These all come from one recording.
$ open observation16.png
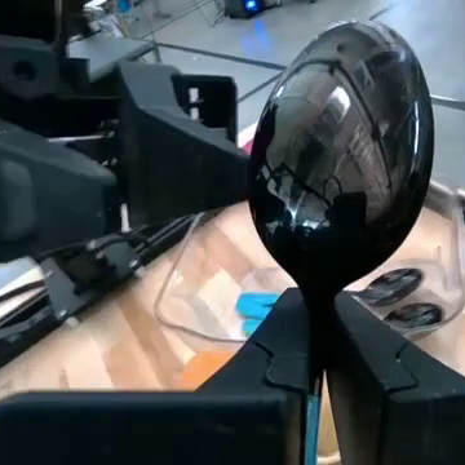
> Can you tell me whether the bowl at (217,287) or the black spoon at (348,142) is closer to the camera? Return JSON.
{"result": "black spoon"}
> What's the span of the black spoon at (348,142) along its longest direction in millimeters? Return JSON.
{"result_mm": 61}
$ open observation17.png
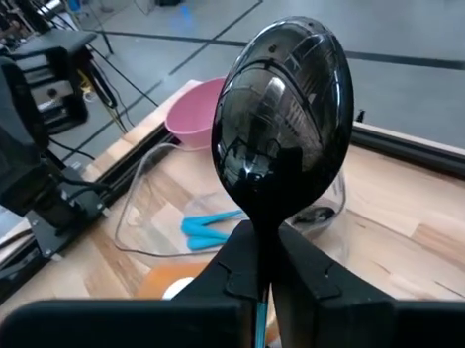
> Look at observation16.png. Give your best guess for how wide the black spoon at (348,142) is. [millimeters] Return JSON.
{"result_mm": 39}
